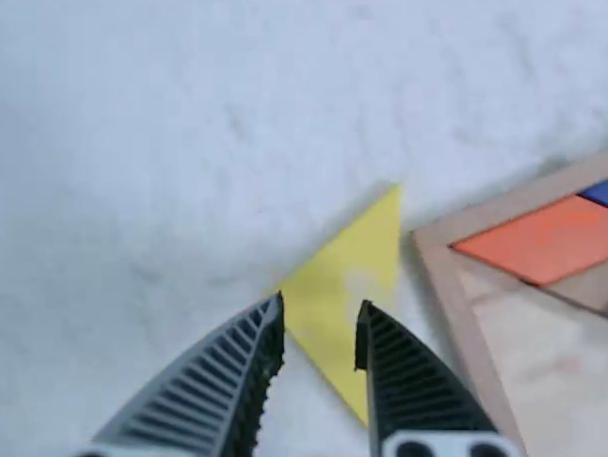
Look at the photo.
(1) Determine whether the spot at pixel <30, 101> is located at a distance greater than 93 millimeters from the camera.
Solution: yep
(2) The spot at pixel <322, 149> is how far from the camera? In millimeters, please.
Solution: Looks like 164 millimeters.
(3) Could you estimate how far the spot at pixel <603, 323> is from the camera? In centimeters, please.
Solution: About 15.9 centimeters from the camera.
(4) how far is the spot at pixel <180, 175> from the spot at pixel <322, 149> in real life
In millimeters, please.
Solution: I'd say 53 millimeters.
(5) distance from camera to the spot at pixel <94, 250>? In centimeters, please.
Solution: The camera is 17.0 centimeters from the spot at pixel <94, 250>.
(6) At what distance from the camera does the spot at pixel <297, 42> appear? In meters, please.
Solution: Around 0.163 meters.
